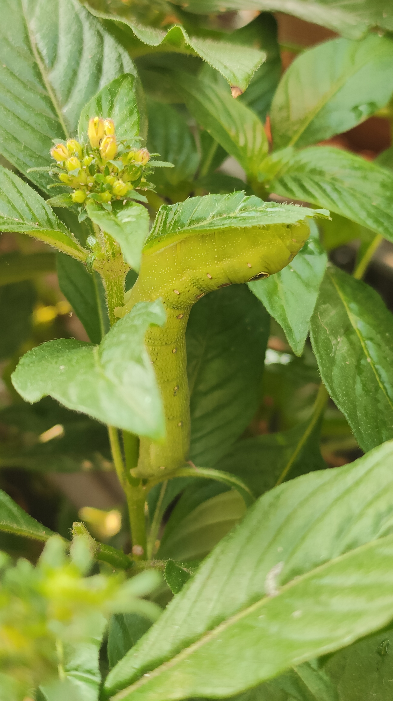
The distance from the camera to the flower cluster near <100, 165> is 0.124 m.
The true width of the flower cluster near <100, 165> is 0.019 m.
